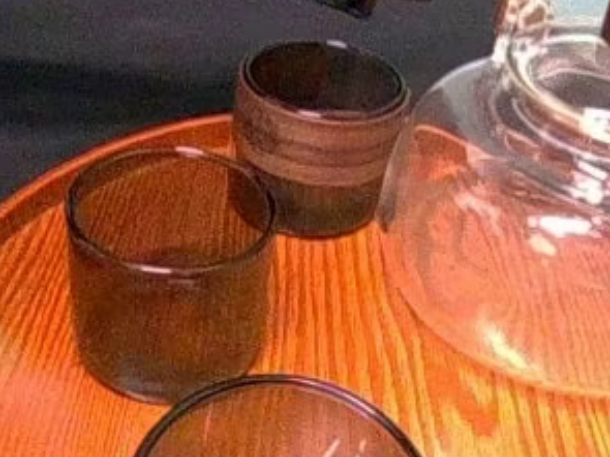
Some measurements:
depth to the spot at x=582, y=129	26.2 cm
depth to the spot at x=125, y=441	24.9 cm
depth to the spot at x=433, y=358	29.6 cm
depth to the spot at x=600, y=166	26.0 cm
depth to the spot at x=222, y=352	26.0 cm
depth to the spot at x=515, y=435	27.2 cm
